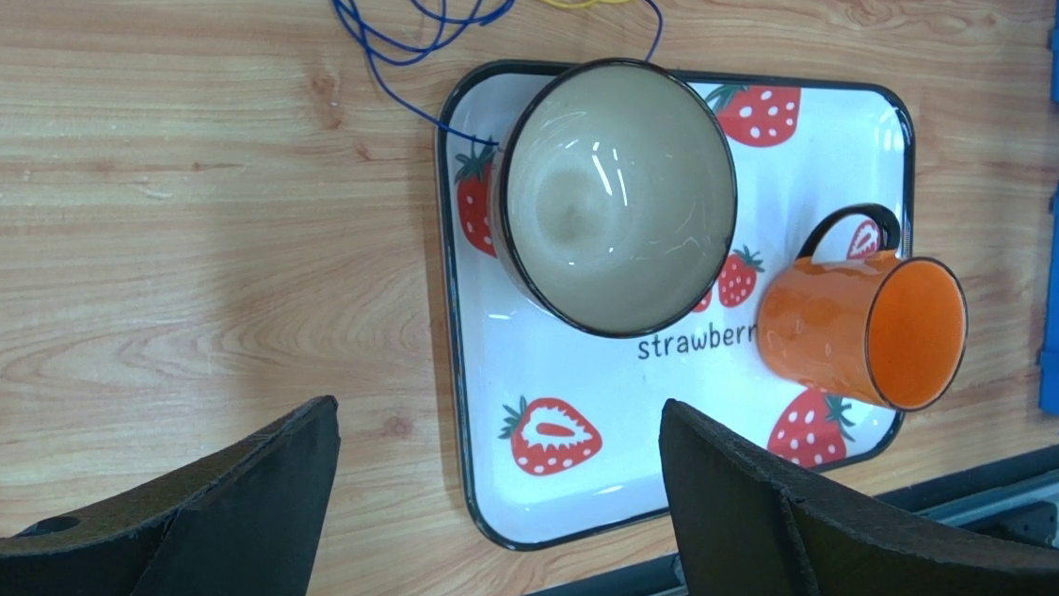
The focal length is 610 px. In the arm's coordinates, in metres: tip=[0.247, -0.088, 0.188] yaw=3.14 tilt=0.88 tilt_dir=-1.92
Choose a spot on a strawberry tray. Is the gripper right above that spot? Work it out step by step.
Strawberry tray: at (562, 392)
Spot straight below the gripper: (368, 353)
Error right in the image: about 0.112 m
Error up in the image: about -0.026 m
Image right, in the arm's axes = (cos(yaw), sin(yaw)) = (cos(3.14), sin(3.14)) = (-1.000, 0.002)
Image up, in the arm's axes = (-sin(yaw), cos(yaw)) = (-0.002, -1.000)
Move = error right * image right + error up * image up = 0.112 * (-1.000, 0.002) + (-0.026) * (-0.002, -1.000) = (-0.112, 0.026) m
Target = tip + move = (0.247, -0.088) + (-0.112, 0.026) = (0.135, -0.062) m
Length of the move = sqrt((-0.112)^2 + 0.026^2) = 0.115 m
Lined up (within 0.02 m)? 0.115 >= 0.02, so no
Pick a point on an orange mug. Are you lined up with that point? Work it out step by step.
Orange mug: at (863, 316)
Spot straight below the gripper: (368, 353)
Error right in the image: about 0.254 m
Error up in the image: about 0.020 m
Image right, in the arm's axes = (cos(yaw), sin(yaw)) = (cos(3.14), sin(3.14)) = (-1.000, 0.002)
Image up, in the arm's axes = (-sin(yaw), cos(yaw)) = (-0.002, -1.000)
Move = error right * image right + error up * image up = 0.254 * (-1.000, 0.002) + 0.020 * (-0.002, -1.000) = (-0.254, -0.019) m
Target = tip + move = (0.247, -0.088) + (-0.254, -0.019) = (-0.007, -0.107) m
Length of the move = sqrt((-0.254)^2 + (-0.019)^2) = 0.255 m
Lined up (within 0.02 m)? 0.255 >= 0.02, so no
